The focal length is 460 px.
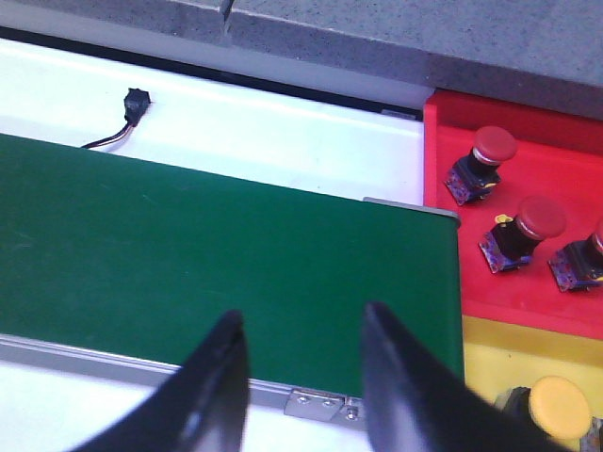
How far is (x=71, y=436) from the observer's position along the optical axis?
0.317 metres

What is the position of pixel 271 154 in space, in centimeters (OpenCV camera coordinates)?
(-2.7, -6.1, 46.9)

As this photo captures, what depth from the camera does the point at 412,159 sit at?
0.486 metres

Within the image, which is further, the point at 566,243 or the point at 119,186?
the point at 566,243

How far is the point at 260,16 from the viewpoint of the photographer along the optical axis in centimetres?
43.4

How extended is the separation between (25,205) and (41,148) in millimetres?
52

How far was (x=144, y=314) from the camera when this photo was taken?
29.8 cm

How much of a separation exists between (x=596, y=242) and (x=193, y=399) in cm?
39.0

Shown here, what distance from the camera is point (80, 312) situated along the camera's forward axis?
294mm

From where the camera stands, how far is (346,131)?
497 mm

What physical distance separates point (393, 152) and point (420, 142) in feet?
0.117

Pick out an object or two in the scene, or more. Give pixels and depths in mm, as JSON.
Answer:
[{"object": "yellow tray", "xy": [491, 347], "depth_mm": 380}, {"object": "red tray", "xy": [547, 160], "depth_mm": 502}, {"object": "yellow button", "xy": [557, 402], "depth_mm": 287}]

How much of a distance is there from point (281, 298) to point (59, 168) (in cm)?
19.2

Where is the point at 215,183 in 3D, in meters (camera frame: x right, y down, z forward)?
(-0.064, -0.025, 0.356)

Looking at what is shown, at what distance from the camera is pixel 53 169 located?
346 mm

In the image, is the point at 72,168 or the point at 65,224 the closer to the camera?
the point at 65,224

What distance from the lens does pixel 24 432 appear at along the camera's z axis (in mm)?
314

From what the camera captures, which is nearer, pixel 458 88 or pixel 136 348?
pixel 136 348
